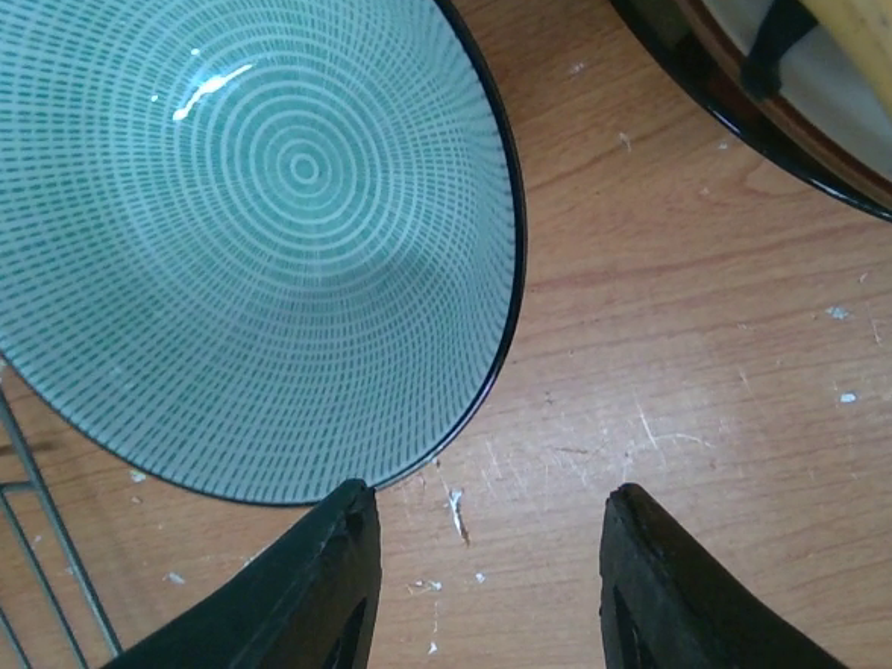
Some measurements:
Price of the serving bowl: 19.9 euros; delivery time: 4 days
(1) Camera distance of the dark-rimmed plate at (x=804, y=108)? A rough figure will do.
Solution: ~8 cm
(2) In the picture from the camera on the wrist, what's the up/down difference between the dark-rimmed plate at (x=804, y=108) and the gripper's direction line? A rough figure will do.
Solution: Up by 6 cm
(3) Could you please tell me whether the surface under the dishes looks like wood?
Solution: Yes, it does.
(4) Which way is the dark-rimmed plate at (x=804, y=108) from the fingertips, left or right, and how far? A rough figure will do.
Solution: Right by 4 cm
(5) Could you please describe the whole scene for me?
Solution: A turquoise bowl with a dark rim and a pattern of pale concentric rings sits on a scuffed wooden surface. Part of another dark-rimmed dish holding something yellow shows at the top right, and a metal wire rack is at the lower left. Two black gripper fingers reach in from the bottom edge.
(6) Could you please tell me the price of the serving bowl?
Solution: The serving bowl costs 19.9 euros.
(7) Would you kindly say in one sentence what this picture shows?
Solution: It shows a robot gripper's view of dishes and part of a wire rack on a worn wooden surface.
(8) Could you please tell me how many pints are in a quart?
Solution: There are 2 pints in a quart.
